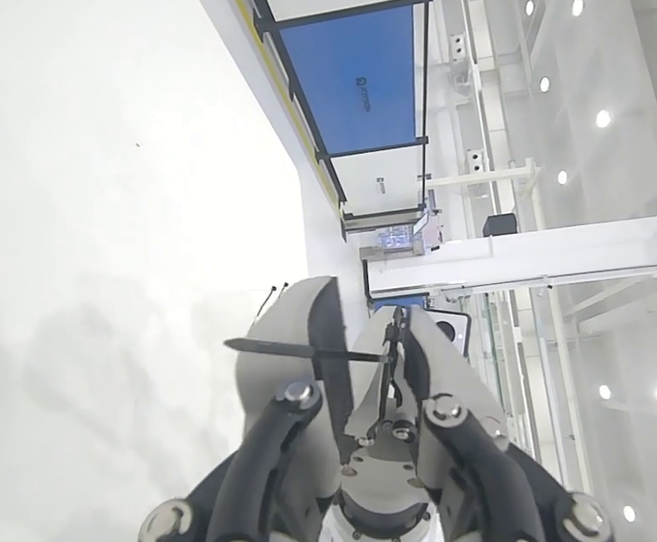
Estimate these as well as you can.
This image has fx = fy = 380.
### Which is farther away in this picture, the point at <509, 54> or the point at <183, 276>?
point at <509, 54>

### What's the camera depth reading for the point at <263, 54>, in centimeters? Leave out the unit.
185

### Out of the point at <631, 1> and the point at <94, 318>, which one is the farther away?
point at <631, 1>

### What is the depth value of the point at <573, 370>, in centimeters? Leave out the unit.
409

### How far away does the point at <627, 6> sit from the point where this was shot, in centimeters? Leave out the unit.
349

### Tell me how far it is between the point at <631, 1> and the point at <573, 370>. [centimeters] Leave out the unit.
376

